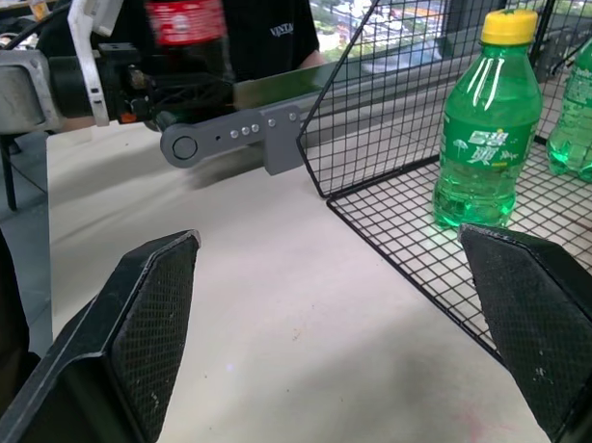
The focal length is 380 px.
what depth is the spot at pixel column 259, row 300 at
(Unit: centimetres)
Approximately 26.1 centimeters

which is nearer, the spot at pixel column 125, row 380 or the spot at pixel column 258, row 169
The spot at pixel column 125, row 380

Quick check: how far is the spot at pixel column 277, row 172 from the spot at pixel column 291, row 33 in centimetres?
Approximately 53.3 centimeters

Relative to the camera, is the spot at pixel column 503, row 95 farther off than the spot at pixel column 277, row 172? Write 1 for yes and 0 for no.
0

